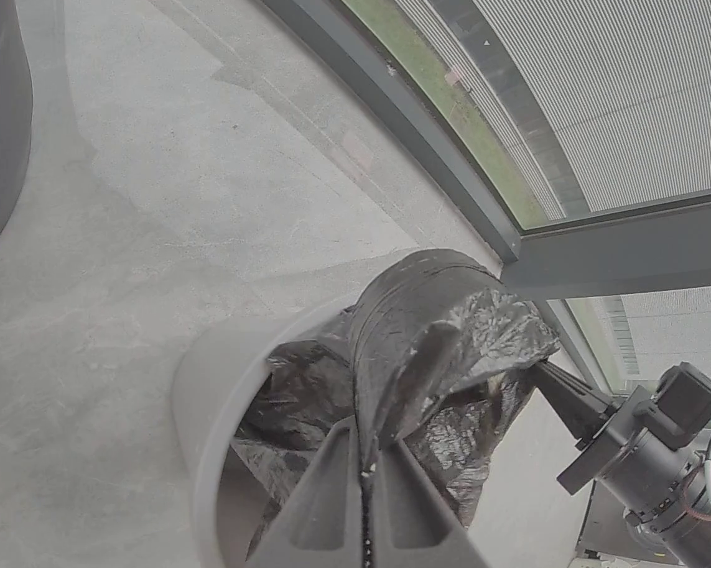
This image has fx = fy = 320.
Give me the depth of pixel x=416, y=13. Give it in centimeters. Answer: Its depth is about 40.4 cm.
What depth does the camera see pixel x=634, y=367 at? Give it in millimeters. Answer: Maybe 1188 mm.
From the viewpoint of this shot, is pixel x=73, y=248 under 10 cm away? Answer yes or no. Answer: No.
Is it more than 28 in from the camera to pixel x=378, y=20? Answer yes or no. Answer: No.
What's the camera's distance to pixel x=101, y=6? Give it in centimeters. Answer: About 24.8 cm from the camera.
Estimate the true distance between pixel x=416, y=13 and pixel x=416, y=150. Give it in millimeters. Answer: Best guess: 241 mm.
